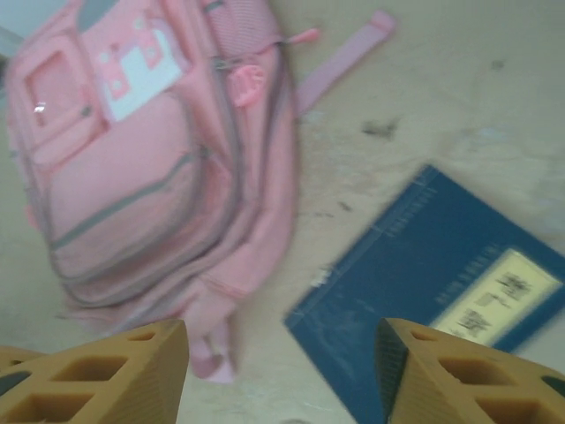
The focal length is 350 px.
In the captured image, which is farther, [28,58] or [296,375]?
[28,58]

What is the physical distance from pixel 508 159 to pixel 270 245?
7.78 inches

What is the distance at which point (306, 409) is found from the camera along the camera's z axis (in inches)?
11.78

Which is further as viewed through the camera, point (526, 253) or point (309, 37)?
point (309, 37)

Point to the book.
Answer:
(433, 275)

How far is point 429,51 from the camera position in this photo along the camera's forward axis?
0.295 m

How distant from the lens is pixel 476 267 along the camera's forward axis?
243mm

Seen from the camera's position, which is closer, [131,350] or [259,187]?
[131,350]

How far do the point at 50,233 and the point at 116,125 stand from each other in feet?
0.483

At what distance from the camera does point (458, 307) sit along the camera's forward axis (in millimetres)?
245

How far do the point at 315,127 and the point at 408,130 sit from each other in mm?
85

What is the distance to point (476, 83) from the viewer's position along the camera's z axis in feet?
0.905

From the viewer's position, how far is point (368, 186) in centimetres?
30.2

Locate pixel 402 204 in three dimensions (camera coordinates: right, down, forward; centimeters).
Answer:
(9.8, -0.4, 28.0)

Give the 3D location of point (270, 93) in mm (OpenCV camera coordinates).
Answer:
(-9, -109, 323)

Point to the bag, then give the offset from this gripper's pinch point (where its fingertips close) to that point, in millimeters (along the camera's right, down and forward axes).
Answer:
(151, 150), offset (-124, -90, 237)

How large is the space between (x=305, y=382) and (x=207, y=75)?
0.298 meters

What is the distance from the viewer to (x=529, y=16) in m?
0.266

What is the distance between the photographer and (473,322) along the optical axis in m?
0.238
